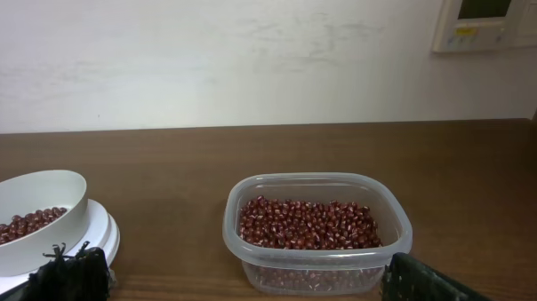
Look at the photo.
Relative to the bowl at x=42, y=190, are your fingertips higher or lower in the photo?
lower
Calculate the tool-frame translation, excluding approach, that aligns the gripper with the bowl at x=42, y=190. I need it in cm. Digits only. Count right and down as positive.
-23.5, 9.5
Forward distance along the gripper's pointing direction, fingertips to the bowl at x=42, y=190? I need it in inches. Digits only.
8.1
